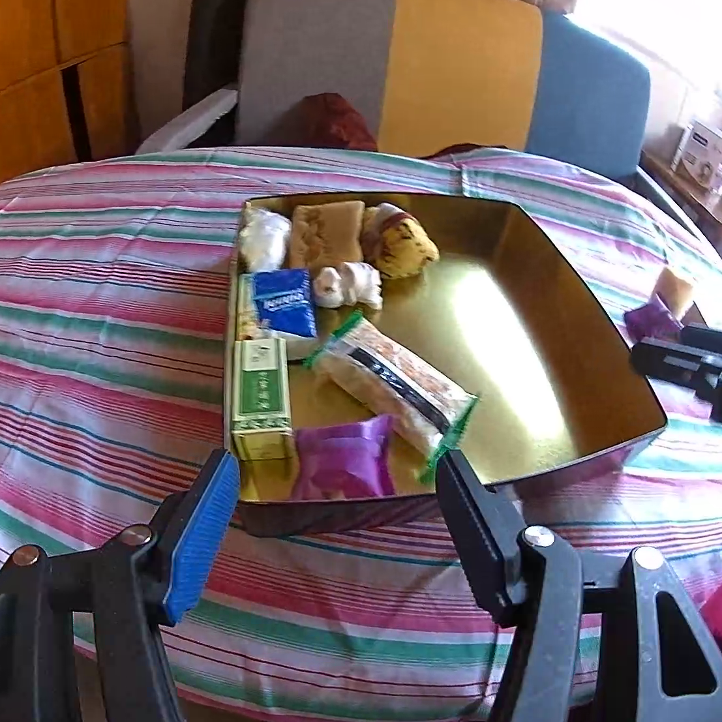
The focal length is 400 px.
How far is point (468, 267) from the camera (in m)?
0.376
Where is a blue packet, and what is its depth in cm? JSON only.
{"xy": [287, 302], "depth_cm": 28.1}
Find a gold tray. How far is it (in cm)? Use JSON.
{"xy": [574, 312], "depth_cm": 30.0}
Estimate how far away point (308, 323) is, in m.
0.271
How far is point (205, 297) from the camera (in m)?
0.327
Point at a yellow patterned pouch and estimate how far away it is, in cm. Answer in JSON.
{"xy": [404, 243], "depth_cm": 30.6}
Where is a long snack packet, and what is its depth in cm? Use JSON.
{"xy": [398, 383], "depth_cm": 24.0}
